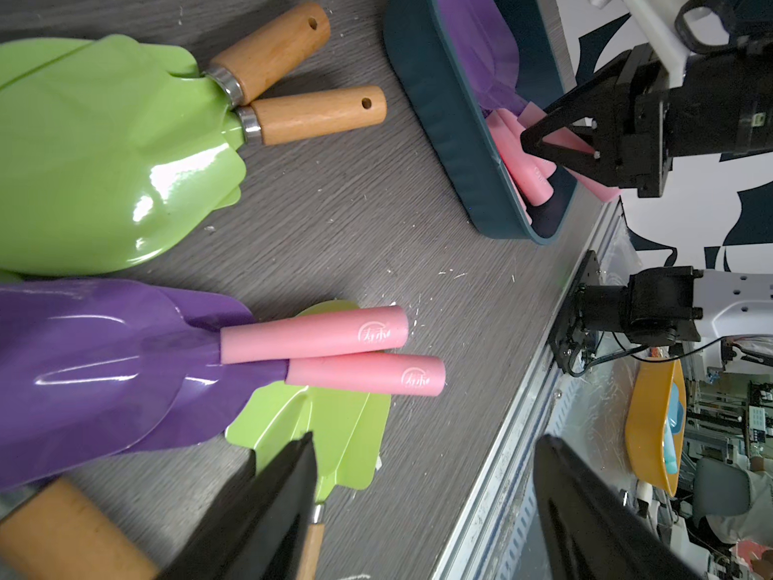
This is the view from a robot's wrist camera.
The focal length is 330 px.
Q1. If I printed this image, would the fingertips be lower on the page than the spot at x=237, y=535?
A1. no

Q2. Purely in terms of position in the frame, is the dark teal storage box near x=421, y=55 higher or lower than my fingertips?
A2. higher

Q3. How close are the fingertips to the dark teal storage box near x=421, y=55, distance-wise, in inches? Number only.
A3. 9.3

